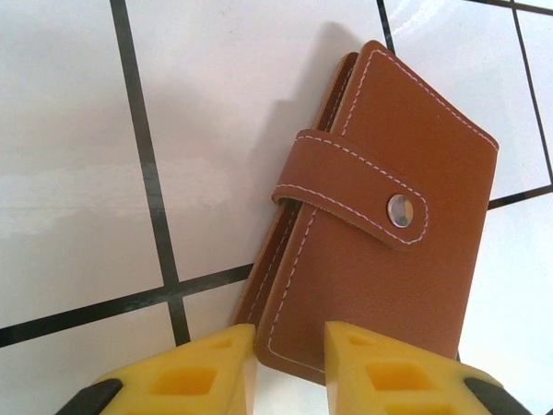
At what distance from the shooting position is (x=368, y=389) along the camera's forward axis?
6.0 cm

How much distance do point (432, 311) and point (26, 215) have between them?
0.113m

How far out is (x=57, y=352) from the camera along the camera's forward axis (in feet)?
0.273

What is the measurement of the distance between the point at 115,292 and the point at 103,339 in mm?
11

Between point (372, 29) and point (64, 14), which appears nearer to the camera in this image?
point (64, 14)

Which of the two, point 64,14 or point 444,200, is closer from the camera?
point 64,14

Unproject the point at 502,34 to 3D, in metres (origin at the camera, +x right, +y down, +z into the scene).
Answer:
(0.118, -0.090, 0.186)

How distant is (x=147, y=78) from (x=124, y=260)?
4.9 centimetres

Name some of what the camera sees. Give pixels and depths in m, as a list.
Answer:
- card holder [384, 231]: 0.098 m

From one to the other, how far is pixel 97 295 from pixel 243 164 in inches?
2.07

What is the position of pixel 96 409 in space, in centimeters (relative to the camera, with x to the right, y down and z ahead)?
(-2.8, 3.1, 5.7)

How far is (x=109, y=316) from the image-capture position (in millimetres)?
89

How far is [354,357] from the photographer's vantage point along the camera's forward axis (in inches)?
2.76

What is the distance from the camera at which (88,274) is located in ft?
0.288

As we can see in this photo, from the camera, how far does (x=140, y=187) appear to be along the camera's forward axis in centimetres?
9.6

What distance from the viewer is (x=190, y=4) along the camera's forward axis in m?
0.108

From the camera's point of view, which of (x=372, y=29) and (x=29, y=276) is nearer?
(x=29, y=276)

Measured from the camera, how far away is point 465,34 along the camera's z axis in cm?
17.0
